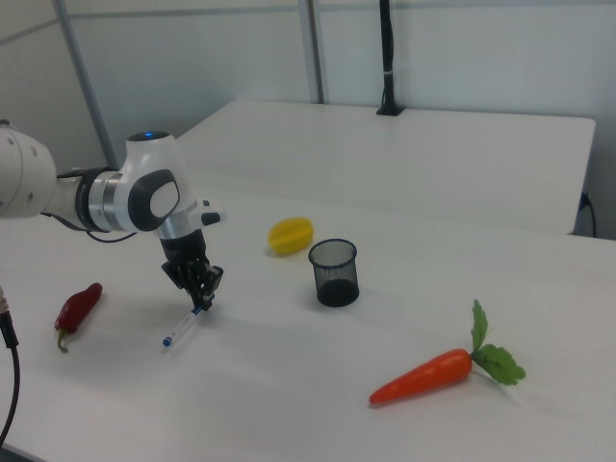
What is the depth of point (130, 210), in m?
0.87
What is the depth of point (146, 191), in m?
0.88
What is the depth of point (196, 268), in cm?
106.0
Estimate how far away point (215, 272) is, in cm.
105.5
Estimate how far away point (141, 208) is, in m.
0.88
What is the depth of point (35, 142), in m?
0.70
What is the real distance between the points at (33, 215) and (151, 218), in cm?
20.2
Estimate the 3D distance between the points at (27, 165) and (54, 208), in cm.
21.7
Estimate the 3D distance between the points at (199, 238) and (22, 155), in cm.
41.2
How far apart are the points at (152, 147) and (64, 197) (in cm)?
15.4
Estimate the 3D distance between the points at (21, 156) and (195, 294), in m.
0.51
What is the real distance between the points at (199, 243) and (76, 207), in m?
0.22
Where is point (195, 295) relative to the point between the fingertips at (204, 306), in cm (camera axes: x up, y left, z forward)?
2.2, 1.4, -1.3
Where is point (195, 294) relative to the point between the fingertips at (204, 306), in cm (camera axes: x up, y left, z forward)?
2.6, 1.4, -1.3
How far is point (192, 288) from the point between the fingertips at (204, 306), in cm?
4.7
